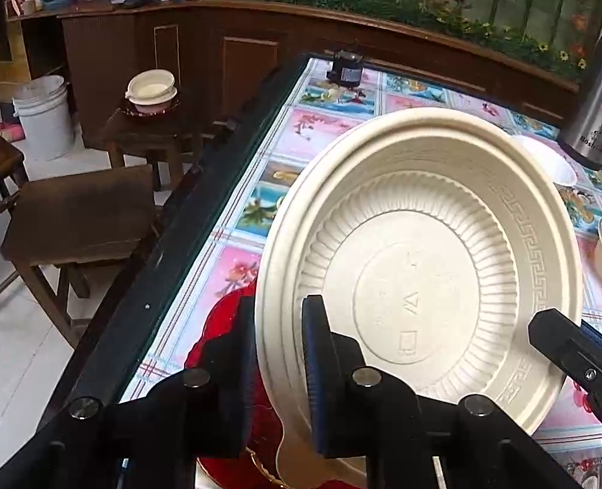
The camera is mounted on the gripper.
Is it more than 6 cm from the camera to the beige ribbed plate at 423,261?
=> yes
Is it more than 250 cm from the camera to the white bucket at 44,115?
=> no
Is it more than 27 cm from the camera to pixel 542,234?
=> no
Is it more than 260 cm from the camera to pixel 233,14?
=> no
